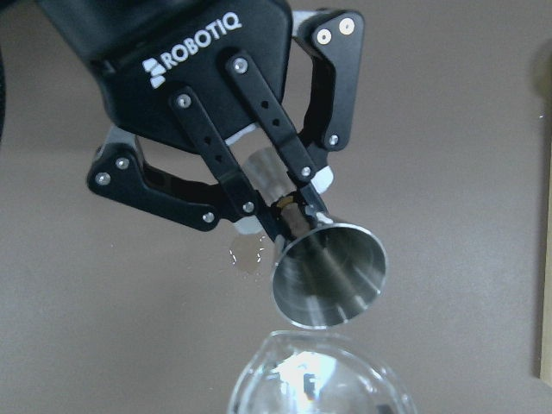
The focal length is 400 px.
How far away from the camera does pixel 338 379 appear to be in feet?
1.17

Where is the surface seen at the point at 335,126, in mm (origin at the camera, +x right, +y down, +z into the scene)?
(26, -35, 178)

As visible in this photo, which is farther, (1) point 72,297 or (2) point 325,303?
(1) point 72,297

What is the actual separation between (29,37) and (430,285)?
40.2 centimetres

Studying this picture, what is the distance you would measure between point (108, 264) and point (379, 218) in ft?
0.79

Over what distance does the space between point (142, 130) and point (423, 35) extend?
293 mm

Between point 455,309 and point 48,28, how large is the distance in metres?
0.43

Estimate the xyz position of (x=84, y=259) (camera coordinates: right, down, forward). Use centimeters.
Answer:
(-15.9, 4.4, 33.1)

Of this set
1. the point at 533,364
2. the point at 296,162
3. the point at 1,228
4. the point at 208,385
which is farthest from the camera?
the point at 533,364

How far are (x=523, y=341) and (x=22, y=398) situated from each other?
1.531ft

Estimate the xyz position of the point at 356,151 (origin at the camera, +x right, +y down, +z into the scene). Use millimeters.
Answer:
(71, -48, 355)

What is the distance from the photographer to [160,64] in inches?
5.88

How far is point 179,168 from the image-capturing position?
1.098 ft

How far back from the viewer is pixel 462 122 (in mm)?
366

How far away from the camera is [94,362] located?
340 mm

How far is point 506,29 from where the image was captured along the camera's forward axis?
1.193 feet

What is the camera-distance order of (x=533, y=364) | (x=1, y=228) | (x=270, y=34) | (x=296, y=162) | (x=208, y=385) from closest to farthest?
(x=270, y=34) < (x=296, y=162) < (x=1, y=228) < (x=208, y=385) < (x=533, y=364)

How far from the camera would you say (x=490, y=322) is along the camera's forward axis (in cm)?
39.0

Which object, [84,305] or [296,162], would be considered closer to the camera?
[296,162]

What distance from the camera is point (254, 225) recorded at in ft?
0.64

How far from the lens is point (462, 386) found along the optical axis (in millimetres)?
393

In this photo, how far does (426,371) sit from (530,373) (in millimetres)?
114

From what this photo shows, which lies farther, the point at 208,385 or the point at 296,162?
the point at 208,385
